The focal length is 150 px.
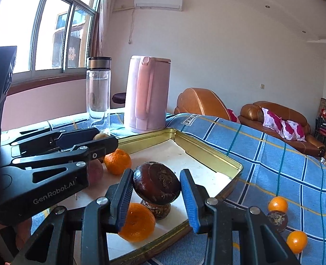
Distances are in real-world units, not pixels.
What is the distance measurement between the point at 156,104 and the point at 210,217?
37.1 cm

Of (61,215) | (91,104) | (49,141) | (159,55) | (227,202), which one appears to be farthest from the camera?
(159,55)

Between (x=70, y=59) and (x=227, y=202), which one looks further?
(x=70, y=59)

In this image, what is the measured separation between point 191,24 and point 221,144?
8.020ft

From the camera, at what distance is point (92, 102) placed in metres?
0.333

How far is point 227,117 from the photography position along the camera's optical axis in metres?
1.190

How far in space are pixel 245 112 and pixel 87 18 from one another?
9.801 feet

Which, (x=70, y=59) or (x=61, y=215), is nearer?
(x=61, y=215)

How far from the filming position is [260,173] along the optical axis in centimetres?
27.9

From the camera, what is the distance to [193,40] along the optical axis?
6.767 feet

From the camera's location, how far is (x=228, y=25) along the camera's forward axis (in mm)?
1892

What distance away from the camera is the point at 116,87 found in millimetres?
2413

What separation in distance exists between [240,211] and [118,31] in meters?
2.760

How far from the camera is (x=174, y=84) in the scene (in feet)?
7.796

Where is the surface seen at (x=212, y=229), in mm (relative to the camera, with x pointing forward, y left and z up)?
(57, -24, -46)

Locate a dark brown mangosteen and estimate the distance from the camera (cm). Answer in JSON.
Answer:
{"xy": [157, 183], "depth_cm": 10.3}

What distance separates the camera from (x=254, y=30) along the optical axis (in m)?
1.857

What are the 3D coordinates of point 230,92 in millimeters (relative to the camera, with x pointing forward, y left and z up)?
(2365, -1217, 709)
